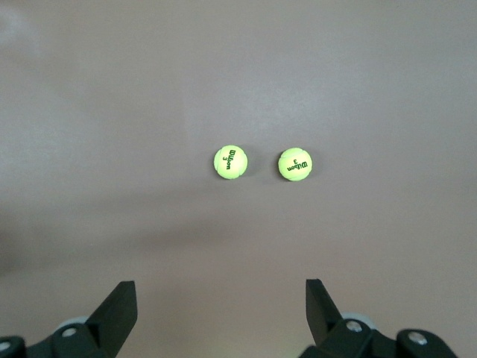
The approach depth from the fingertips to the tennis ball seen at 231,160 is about 16.2 inches.
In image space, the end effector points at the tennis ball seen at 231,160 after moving up.
